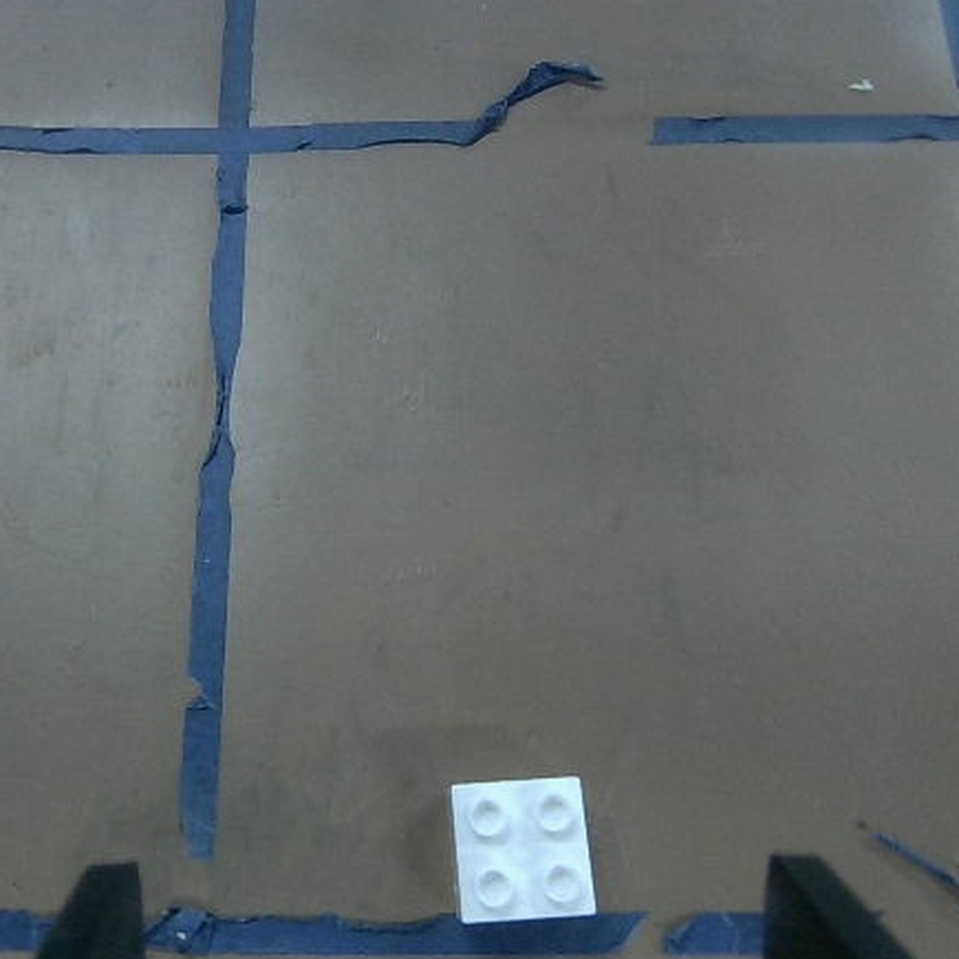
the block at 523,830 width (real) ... 31mm.
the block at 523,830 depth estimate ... 245mm.
